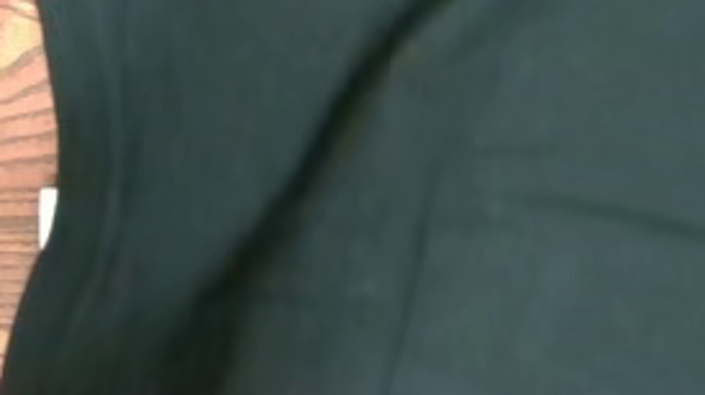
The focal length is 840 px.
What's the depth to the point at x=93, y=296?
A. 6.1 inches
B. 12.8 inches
B.
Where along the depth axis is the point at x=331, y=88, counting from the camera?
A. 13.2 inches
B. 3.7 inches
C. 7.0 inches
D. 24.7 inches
A.
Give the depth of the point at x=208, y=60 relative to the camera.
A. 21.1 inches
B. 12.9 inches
B.
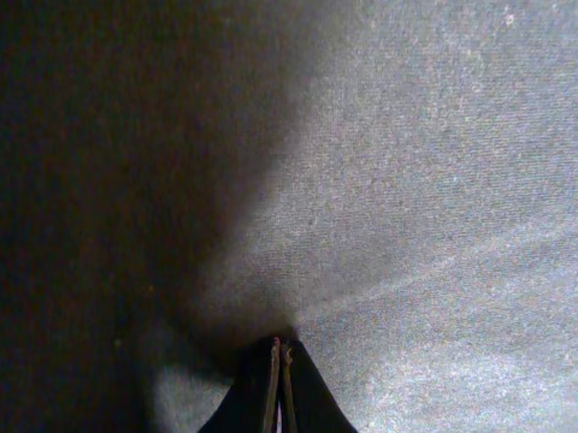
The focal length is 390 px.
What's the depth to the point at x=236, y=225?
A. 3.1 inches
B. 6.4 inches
A.
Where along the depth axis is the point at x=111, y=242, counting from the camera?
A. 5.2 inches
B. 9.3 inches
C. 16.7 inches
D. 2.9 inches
D.
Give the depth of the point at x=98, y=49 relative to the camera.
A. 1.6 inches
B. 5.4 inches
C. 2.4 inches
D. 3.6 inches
C.
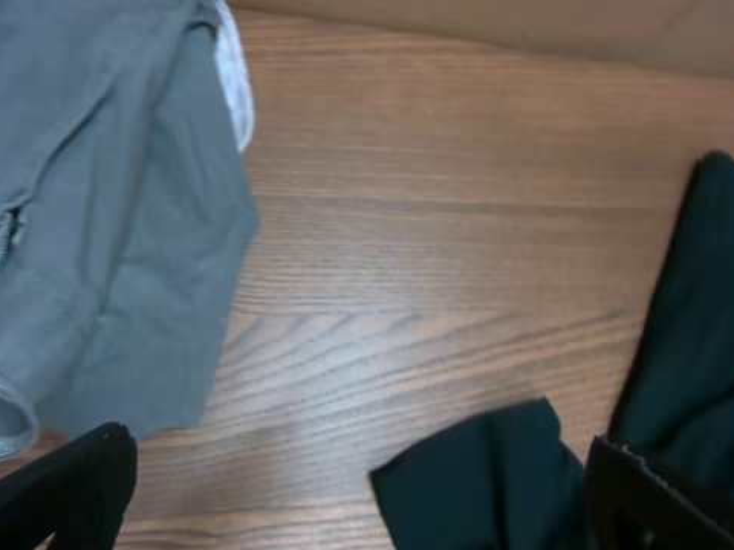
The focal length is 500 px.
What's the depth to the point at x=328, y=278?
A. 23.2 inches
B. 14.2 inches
B.
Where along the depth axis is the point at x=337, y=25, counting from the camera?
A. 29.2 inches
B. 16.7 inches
B.
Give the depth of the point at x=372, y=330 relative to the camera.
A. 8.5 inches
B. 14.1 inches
B.
